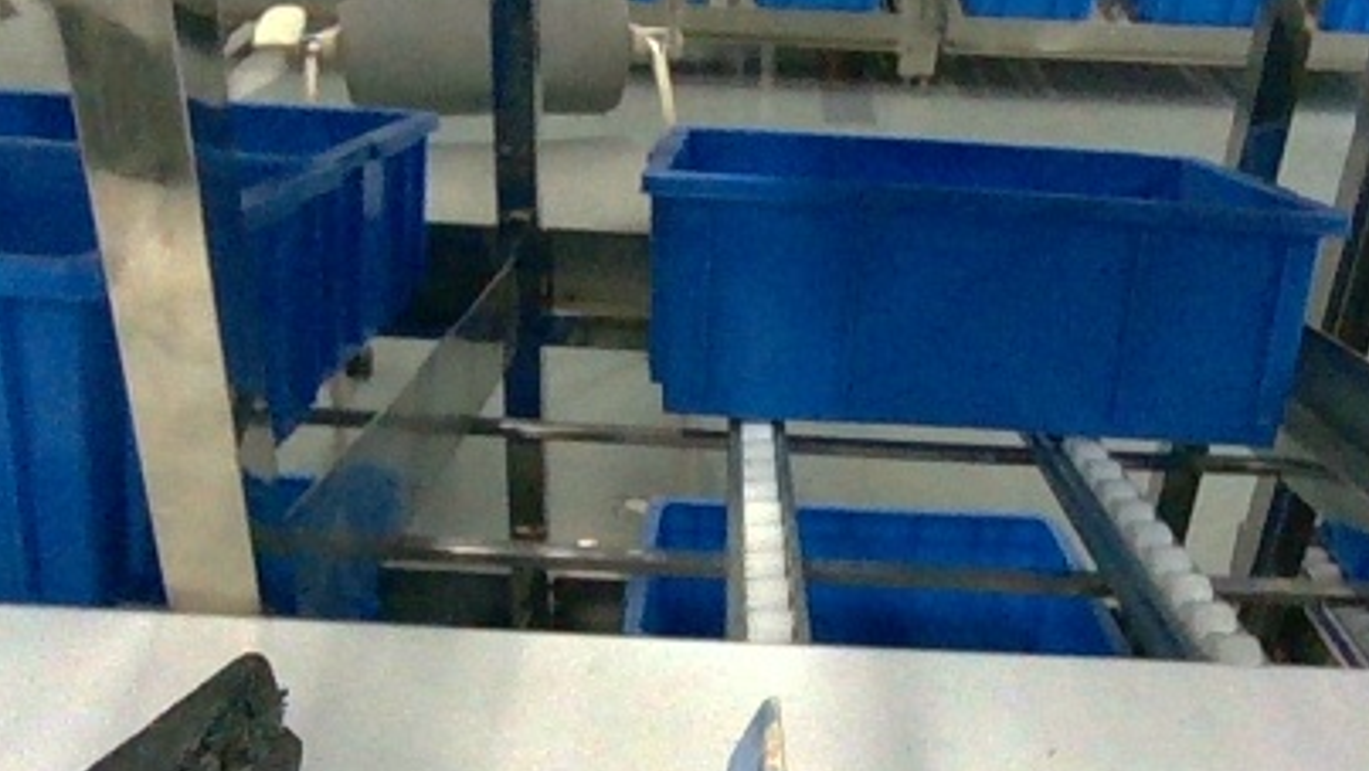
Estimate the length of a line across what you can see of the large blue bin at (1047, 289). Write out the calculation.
Physical size ≈ 43.6 cm
Opposite edges: (655, 268), (1303, 303)
Size in pixels = √((1303 − 655)² + (303 − 268)²) = 649 px
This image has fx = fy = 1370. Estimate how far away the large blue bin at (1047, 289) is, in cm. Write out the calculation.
Distance from the camera = focal length × physical size / size in pixels = 1370 × 43.6 / 649 = 92.0 cm
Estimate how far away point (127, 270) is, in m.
0.46
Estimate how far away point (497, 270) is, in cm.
119.4
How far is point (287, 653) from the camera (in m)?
0.51
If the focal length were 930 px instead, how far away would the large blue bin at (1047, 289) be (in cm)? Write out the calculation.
Distance from the camera = focal length × physical size / size in pixels = 930 × 43.6 / 649 = 62.5 cm
